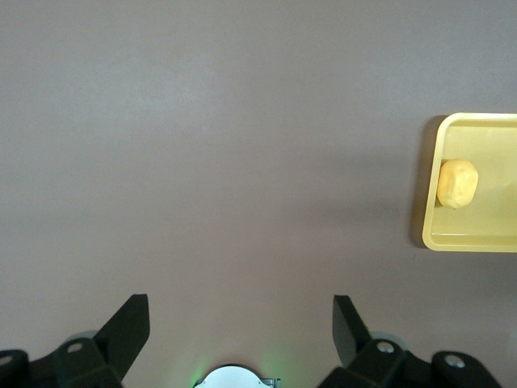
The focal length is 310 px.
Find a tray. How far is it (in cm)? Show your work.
Position in the image: (478, 137)
Edges: (469, 113), (469, 250)
Size in pixels = 250 - 113 = 137 px
Real size ~ 26.5 cm
Depth = focal length * real size / size in pixels = 310 * 26.5 / 137 = 60.0 cm
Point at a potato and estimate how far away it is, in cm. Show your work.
Position in the image: (458, 174)
Edges: (452, 208), (462, 159)
Size in pixels = sqrt((462 - 452)**2 + (208 - 159)**2) = 50 px
Real size ~ 9.0 cm
Depth = focal length * real size / size in pixels = 310 * 9.0 / 50 = 55.8 cm
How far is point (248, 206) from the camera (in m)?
0.627
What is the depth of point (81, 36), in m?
0.564
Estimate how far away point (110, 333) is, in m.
0.115
